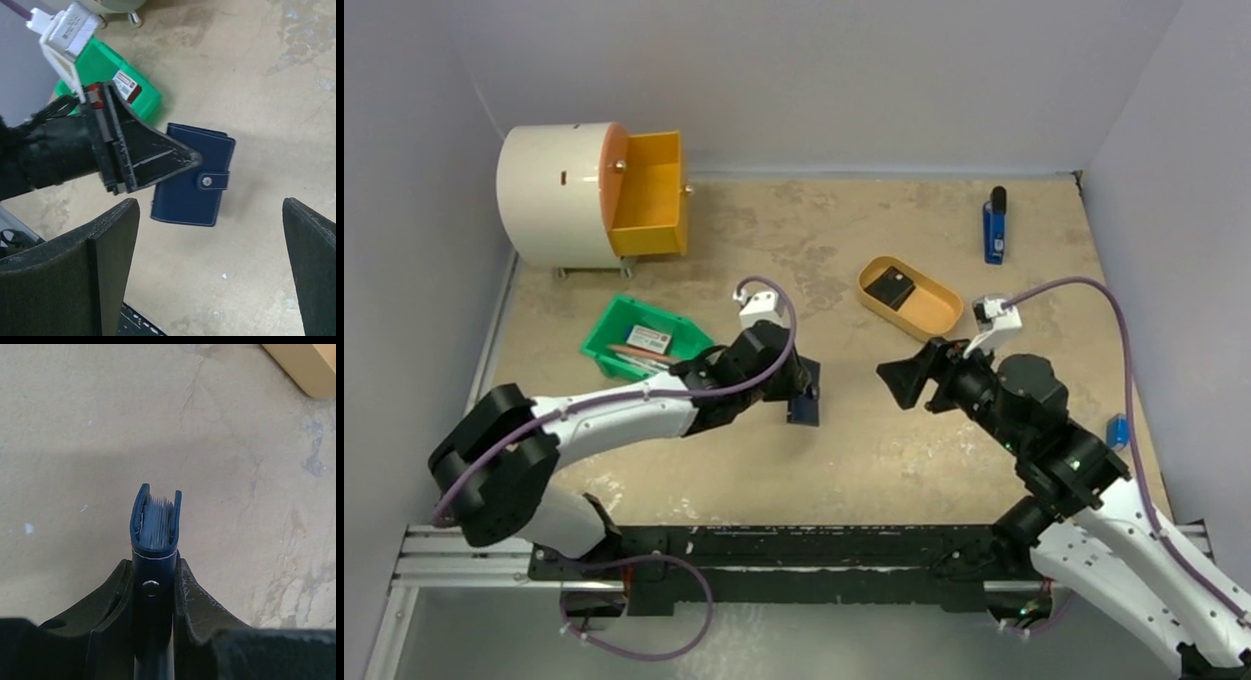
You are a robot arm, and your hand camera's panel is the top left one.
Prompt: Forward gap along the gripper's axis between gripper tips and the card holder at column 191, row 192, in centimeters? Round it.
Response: Around 11 cm.

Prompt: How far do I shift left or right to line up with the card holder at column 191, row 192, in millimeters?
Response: 22 mm left.

